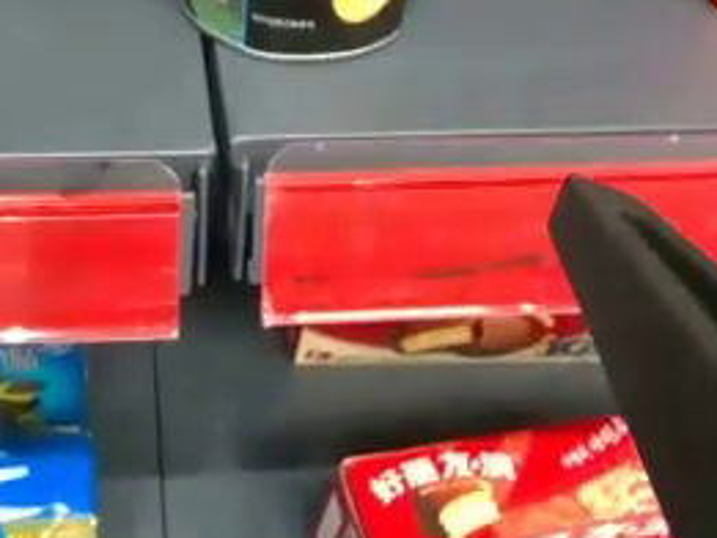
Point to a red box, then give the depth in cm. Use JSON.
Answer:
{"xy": [498, 517], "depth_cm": 48.6}

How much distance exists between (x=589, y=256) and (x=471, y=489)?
0.387 m

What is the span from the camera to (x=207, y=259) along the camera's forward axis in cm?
22.8

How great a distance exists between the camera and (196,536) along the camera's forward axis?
0.548 metres

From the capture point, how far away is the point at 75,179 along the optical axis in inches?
8.00

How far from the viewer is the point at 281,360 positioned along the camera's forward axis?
2.048ft

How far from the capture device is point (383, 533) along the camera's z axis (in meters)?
0.474

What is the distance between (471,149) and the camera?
8.93 inches

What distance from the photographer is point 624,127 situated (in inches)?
9.35

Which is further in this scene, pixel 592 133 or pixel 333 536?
pixel 333 536

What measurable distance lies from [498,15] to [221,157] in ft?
0.295

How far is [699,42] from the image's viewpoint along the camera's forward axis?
0.262 m

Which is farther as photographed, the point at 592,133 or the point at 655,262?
the point at 592,133

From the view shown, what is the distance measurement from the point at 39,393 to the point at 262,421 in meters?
0.149

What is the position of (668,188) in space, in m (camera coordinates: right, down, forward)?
(0.071, -0.020, 0.234)

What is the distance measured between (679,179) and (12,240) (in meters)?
0.159

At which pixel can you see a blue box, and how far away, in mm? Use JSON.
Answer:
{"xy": [4, 517], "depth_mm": 413}

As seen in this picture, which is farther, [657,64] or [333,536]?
[333,536]

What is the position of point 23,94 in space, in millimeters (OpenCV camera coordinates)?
(-83, -44, 212)
